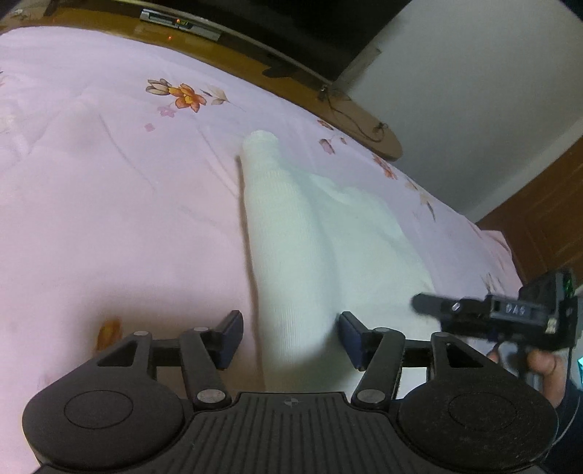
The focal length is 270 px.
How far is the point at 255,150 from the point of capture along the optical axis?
0.740 feet

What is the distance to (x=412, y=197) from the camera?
532mm

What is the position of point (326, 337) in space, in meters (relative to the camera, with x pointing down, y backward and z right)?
(0.048, -0.144, 0.017)

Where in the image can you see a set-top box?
(182,24)

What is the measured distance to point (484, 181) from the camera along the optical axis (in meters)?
1.532

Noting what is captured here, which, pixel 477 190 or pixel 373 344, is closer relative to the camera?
pixel 373 344

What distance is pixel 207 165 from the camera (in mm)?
208

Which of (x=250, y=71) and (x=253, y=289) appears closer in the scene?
(x=253, y=289)

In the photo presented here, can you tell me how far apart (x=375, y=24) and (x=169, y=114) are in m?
0.756

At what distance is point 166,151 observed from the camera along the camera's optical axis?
187mm

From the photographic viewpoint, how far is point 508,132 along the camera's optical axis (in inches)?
46.48

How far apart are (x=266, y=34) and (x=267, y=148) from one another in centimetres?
64.7

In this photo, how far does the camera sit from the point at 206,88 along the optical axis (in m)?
0.276

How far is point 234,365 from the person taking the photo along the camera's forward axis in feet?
0.437

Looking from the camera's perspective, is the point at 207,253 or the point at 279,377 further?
the point at 207,253

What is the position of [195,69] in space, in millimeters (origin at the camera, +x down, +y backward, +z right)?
(-243, -289, -136)

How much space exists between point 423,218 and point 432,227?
0.035 m

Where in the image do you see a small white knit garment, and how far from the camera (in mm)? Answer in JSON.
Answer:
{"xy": [291, 233], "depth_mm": 179}

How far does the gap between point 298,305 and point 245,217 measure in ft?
0.285

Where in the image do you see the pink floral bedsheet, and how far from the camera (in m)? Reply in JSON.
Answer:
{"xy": [109, 182], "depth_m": 0.142}
